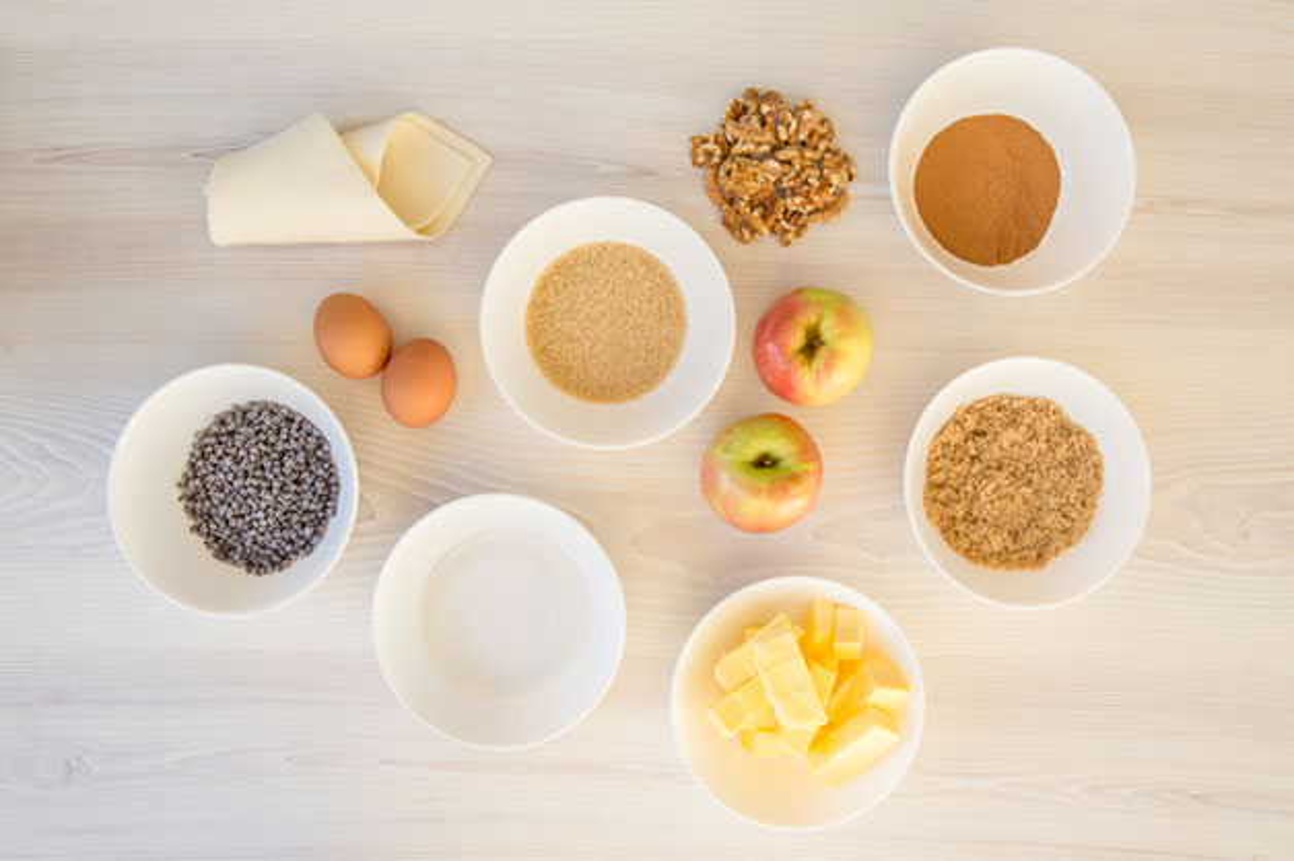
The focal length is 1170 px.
For the white ceramic bowl @ (695,347), the width is 15.6 cm.
The real-world width of the bowl of chocolate chip @ (233,489) is close to 15.4 cm.
The real-world width of the bowl of butter cube @ (798,703) is close to 15.2 cm.
The longest measurement of the pastry dough is around 17.6 cm.
